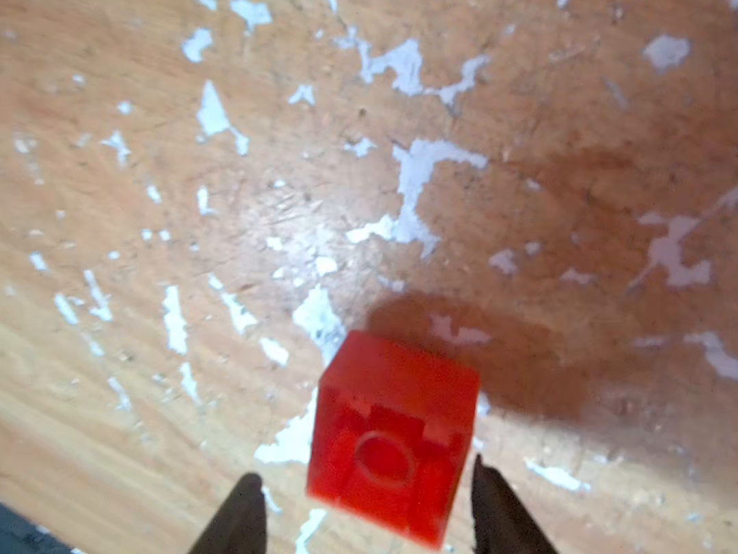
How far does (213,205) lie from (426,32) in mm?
66

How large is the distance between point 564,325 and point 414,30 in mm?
66

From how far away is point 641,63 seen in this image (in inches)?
3.10

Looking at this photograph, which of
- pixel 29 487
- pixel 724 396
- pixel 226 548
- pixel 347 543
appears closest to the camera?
pixel 226 548

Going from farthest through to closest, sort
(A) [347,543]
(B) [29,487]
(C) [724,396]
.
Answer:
(B) [29,487]
(A) [347,543]
(C) [724,396]

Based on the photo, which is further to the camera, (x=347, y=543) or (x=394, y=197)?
(x=347, y=543)

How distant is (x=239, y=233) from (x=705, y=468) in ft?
0.392

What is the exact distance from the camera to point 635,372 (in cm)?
10.1

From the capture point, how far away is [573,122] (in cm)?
8.6

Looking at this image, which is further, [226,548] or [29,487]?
[29,487]

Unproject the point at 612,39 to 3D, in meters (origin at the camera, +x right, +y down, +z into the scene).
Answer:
(0.044, -0.040, 0.079)

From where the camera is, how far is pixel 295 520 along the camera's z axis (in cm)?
15.3

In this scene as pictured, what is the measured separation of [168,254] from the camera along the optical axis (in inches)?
5.07

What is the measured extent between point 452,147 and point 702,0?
0.155 feet

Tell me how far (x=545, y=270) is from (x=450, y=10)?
2.09 inches

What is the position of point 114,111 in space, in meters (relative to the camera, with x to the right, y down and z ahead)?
(-0.067, -0.041, 0.117)

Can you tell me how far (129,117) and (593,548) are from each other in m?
0.157

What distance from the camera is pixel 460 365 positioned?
112 millimetres

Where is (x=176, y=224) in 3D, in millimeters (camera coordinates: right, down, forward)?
(-52, -14, 124)

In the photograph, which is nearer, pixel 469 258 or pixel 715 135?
pixel 715 135

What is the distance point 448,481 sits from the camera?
9.8cm

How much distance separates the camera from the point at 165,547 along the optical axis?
0.598ft

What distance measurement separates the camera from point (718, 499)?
106 mm
